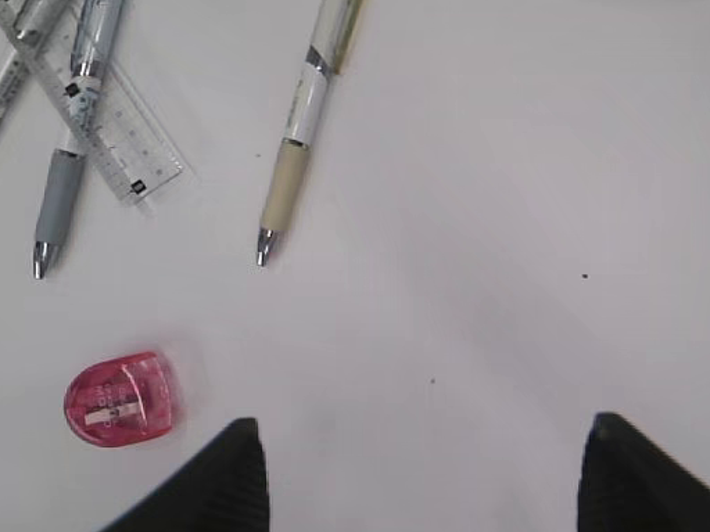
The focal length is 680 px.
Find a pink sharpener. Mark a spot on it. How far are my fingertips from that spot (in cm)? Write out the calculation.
Where the fingertips would meet: pixel (421, 436), depth ≈ 12.1 cm
Pink sharpener: pixel (117, 399), depth ≈ 28.4 cm
Ahead = object depth - fingertip depth = 28.4 - 12.1 = 16.3 cm
Right of the fingertips ≈ -12.7 cm
Down from the fingertips ≈ 1.9 cm
Straight-line distance = sqrt(ahead^2 + right^2 + down^2) = sqrt(16.3^2 + (-12.7)^2 + 1.9^2) = 20.8 cm
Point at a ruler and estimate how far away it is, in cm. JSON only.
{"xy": [125, 146], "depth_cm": 29.7}
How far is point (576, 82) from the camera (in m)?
0.295
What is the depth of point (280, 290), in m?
0.298
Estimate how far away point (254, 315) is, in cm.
29.8
